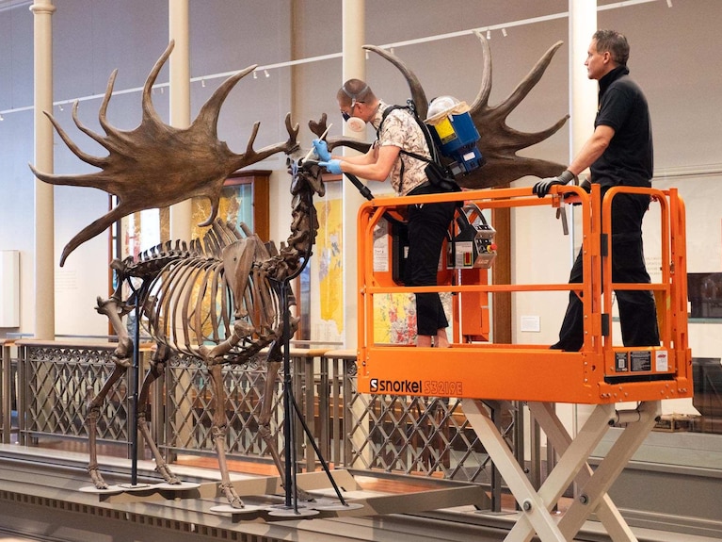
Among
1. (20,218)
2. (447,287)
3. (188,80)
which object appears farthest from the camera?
(20,218)

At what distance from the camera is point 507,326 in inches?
385

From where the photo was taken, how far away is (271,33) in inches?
478

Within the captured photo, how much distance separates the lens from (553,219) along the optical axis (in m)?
9.48

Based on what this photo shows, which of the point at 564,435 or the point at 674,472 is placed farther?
the point at 674,472

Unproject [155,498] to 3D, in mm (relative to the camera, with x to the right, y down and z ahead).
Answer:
(-1434, 1586, 6854)

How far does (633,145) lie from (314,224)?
6.54ft

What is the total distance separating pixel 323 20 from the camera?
11.8 m

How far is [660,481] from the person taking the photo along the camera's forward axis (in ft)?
19.1

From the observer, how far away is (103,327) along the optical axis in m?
13.9

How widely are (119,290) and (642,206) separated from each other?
14.1 ft

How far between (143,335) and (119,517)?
358 centimetres

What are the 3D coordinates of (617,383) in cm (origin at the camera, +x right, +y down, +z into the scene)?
(115, 50, 437)

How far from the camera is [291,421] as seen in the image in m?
5.50

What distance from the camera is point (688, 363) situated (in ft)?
15.3

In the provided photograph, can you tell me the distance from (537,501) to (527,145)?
2413 millimetres

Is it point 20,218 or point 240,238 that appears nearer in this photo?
point 240,238

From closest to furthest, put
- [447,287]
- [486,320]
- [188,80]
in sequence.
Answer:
[447,287]
[486,320]
[188,80]

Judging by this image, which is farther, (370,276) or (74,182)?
(74,182)

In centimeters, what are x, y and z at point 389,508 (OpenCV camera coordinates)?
(16, 135, 558)

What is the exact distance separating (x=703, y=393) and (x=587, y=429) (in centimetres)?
187

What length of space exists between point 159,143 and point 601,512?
362cm

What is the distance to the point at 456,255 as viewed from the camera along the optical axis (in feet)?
16.5
